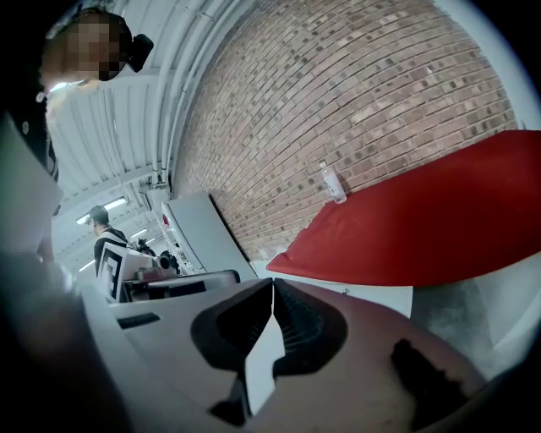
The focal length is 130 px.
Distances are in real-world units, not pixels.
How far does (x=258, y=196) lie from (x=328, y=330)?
1.102m

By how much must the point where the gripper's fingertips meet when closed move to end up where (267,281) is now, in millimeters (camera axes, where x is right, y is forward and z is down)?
(2, -3, 3)

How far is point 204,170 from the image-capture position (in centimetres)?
147.0

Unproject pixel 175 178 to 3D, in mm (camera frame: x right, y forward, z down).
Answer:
(-2152, 2354, -812)

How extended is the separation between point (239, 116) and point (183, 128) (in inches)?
49.65

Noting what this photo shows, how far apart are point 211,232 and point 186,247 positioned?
1.115 feet

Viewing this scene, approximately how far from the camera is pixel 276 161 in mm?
860

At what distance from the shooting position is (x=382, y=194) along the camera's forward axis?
405mm

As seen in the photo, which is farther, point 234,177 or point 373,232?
point 234,177

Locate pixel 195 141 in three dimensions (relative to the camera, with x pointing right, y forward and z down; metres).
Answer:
(-0.993, 1.356, -0.950)

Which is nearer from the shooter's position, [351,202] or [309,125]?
[351,202]

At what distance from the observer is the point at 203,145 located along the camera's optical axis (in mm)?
1283

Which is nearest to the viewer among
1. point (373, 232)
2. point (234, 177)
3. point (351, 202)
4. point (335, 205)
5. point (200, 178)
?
point (373, 232)

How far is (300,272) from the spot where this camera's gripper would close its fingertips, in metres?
0.198

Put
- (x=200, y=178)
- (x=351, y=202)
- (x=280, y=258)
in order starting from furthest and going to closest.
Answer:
(x=200, y=178) → (x=351, y=202) → (x=280, y=258)

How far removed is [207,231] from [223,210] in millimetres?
335

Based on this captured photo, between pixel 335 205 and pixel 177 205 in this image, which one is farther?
pixel 177 205

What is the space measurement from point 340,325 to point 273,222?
1099 millimetres

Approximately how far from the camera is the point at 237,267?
1.556 metres

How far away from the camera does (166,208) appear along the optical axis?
3.794 ft

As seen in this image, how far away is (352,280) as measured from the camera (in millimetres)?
178

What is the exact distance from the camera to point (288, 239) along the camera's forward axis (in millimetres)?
1119

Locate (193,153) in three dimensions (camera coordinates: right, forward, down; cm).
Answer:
(-110.3, 149.1, -85.8)

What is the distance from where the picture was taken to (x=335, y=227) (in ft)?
1.307

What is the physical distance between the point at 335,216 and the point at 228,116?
3.819 ft

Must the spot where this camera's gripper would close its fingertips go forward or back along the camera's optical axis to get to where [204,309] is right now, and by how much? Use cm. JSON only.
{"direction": "back", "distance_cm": 5.5}

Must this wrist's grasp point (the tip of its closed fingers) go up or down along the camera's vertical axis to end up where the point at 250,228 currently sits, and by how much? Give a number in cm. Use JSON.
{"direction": "down", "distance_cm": 9.1}
